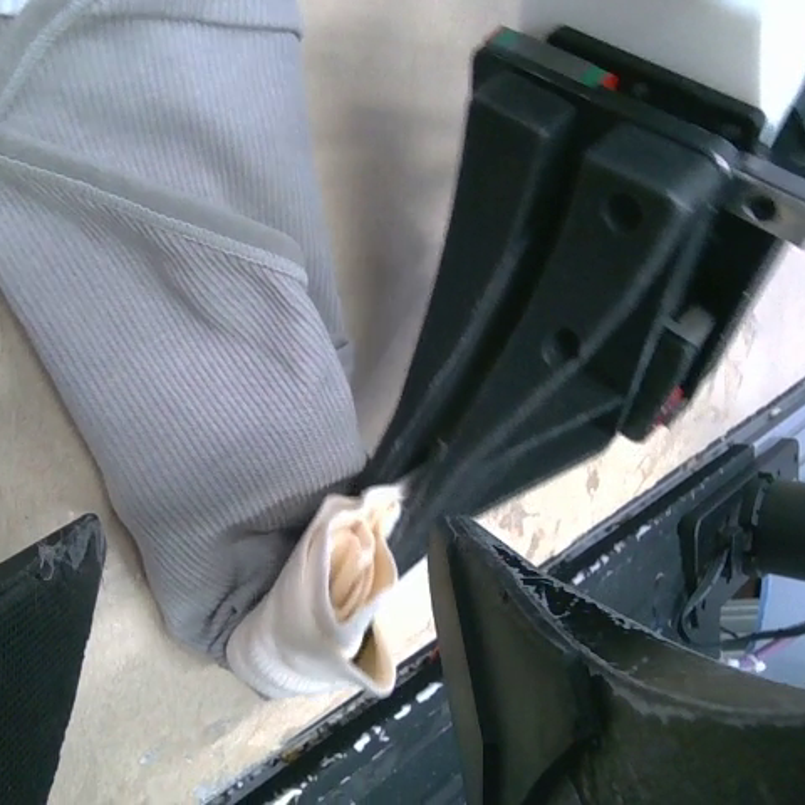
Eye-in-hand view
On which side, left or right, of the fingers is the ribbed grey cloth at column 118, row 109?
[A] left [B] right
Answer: [A]
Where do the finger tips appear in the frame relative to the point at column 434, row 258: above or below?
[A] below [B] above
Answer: [A]
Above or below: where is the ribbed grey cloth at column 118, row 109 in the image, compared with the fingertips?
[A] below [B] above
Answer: [B]
